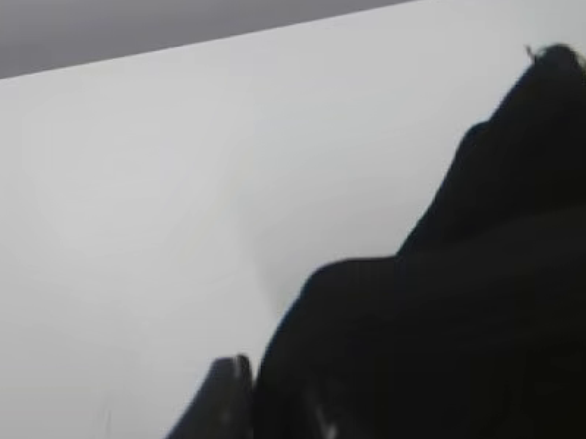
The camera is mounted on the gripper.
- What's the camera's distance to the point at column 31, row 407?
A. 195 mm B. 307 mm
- B. 307 mm
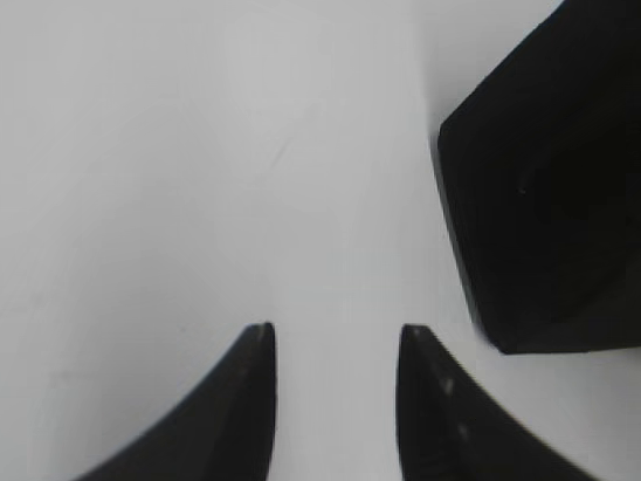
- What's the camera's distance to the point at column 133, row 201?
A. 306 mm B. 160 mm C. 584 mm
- A. 306 mm
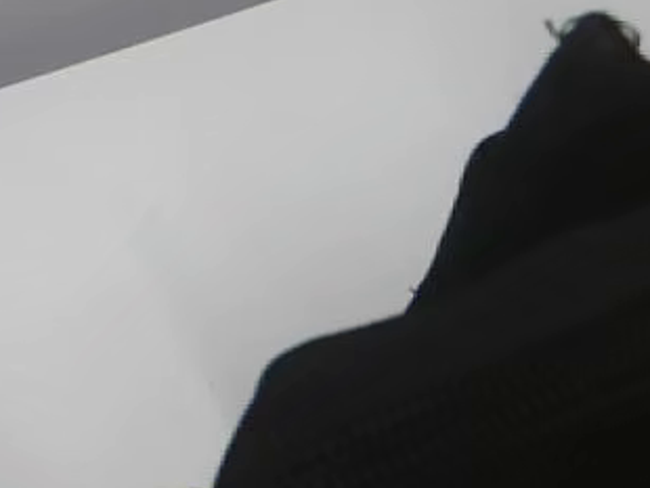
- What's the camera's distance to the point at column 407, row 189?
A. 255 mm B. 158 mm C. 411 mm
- C. 411 mm
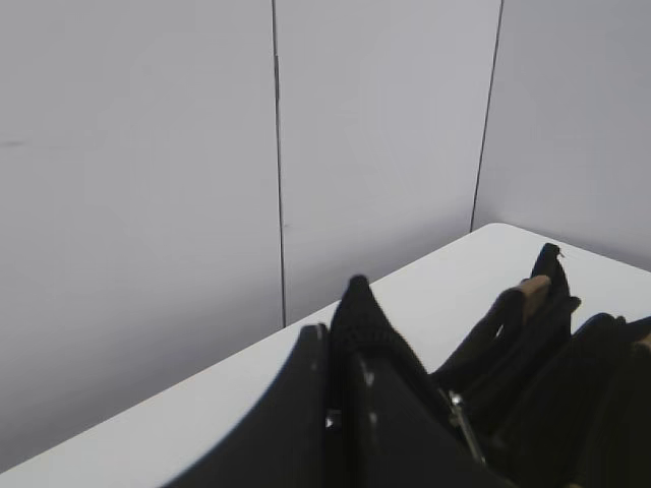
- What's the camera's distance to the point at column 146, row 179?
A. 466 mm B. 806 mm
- A. 466 mm
